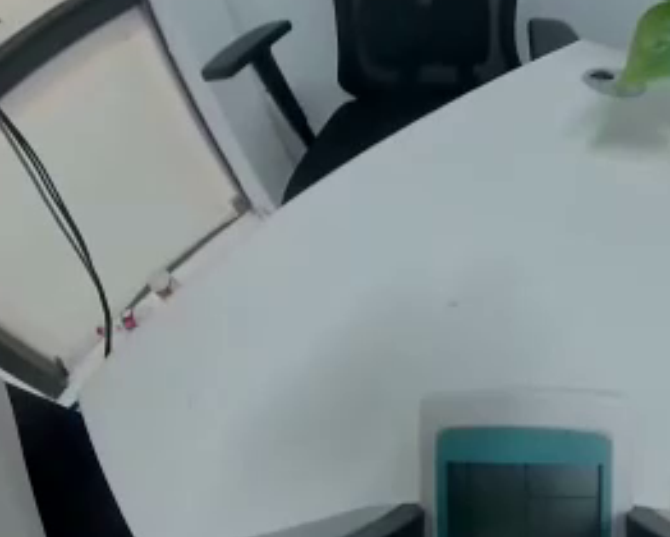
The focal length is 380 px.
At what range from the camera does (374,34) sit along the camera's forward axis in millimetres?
915

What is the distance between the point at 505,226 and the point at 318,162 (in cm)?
69.1

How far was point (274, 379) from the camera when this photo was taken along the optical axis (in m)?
0.21

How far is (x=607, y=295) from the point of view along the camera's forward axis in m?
0.17

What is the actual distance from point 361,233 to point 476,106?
6.86 inches

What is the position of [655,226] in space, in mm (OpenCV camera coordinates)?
(195, -35, 187)

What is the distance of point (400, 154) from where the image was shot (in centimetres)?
30.6

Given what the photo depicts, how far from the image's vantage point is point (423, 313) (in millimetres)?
206

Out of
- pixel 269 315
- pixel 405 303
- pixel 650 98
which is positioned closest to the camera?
pixel 405 303

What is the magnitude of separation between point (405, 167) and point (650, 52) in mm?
187

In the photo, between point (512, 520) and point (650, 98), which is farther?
point (650, 98)

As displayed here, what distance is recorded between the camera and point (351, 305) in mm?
226

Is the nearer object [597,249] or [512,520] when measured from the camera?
[512,520]

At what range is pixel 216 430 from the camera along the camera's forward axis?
0.21m

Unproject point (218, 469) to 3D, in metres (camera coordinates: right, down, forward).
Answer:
(-0.065, 0.096, 0.194)

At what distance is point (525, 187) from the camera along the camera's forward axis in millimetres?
242

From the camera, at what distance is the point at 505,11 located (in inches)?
30.25

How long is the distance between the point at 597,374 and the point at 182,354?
23.7cm

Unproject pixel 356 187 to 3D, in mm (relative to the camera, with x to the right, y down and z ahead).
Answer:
(14, -58, 293)

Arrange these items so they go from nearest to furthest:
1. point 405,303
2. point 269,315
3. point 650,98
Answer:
point 405,303 < point 269,315 < point 650,98

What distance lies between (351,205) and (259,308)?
92mm

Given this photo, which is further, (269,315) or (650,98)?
(650,98)

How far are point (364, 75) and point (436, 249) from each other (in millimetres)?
894
